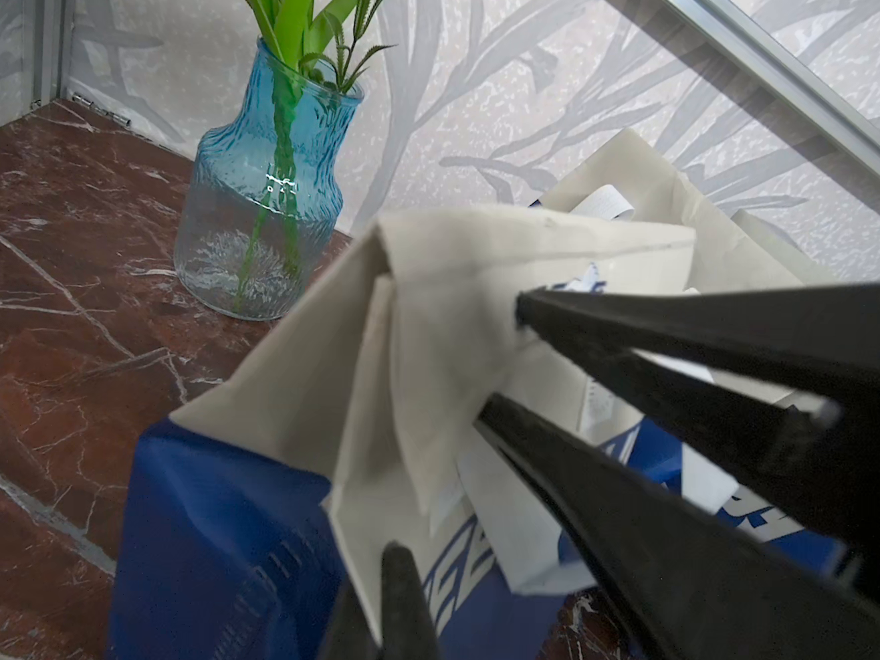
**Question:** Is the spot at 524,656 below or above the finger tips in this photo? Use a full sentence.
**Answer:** The spot at 524,656 appears below the finger tips in the photo.

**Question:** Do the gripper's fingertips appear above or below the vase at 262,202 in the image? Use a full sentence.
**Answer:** In the image, the gripper's fingertips are below the vase at 262,202.

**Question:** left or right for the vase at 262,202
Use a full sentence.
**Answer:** With the gripper as reference, the vase at 262,202 sits to the left.

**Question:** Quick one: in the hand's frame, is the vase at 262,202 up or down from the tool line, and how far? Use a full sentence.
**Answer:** In end-effector coordinates, the vertical delta from the gripper's pointing axis to the vase at 262,202 is 0.7 cm up.

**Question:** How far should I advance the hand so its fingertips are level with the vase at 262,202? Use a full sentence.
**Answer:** In the gripper's forward direction, the gap from the tips to the vase at 262,202 measures 27.7 cm.

